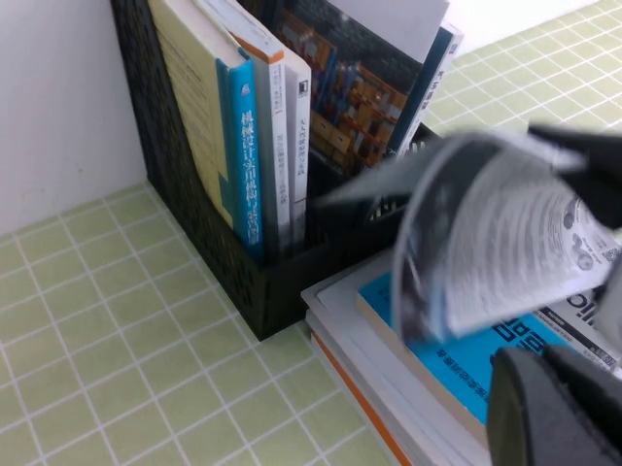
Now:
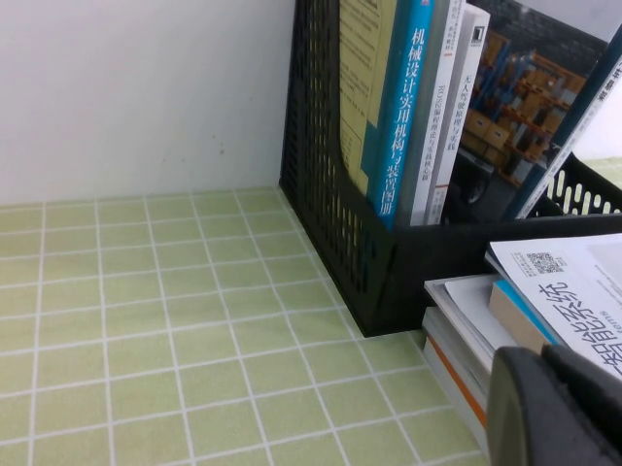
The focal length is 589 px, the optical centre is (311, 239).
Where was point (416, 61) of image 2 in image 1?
[250, 134]
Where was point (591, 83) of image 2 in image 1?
[412, 102]
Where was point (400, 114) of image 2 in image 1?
[247, 174]
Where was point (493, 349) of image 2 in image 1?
[364, 353]
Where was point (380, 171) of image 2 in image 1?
[241, 215]
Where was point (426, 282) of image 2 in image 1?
[302, 293]
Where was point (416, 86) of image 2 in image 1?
[256, 150]
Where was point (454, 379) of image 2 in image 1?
[339, 369]
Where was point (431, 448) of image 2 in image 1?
[328, 436]
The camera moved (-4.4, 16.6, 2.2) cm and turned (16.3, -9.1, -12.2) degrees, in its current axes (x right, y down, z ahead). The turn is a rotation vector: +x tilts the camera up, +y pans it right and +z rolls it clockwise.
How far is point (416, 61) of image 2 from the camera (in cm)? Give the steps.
Same point in image 1: (250, 134)
Lens distortion: small
With the camera's turn undone = (250, 134) rotated by (-16.3, 9.1, 12.2) degrees = (349, 302)
Parallax in y = 302 - 61 = 241 px
Pixels from centre = 302 - 239 = 63 px
Depth = (focal length × move down - pixels from centre × move ahead) / parallax = (589 × 16.6 - 63 × 2.2) / 241 = (9777.4 - 138.6) / 241 = 9638.8 / 241 = 40.0 cm
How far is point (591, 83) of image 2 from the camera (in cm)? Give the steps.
Same point in image 1: (412, 102)
Lens distortion: small
With the camera's turn undone = (412, 102) rotated by (-16.3, 9.1, 12.2) degrees = (518, 304)
Parallax in y = 304 - 83 = 221 px
Pixels from centre = 304 - 239 = 65 px
Depth = (focal length × move down - pixels from centre × move ahead) / parallax = (589 × 16.6 - 65 × 2.2) / 221 = (9777.4 - 143) / 221 = 9634.4 / 221 = 43.6 cm
